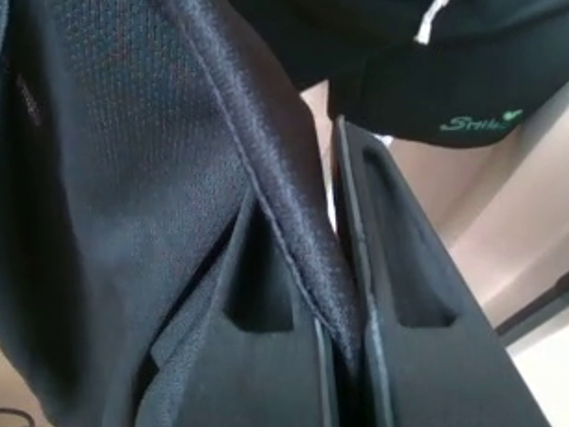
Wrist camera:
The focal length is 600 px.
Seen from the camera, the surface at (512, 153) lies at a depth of 754mm.
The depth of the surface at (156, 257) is 141mm.
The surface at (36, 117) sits 141mm from the camera.
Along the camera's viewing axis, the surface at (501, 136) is 749mm out.
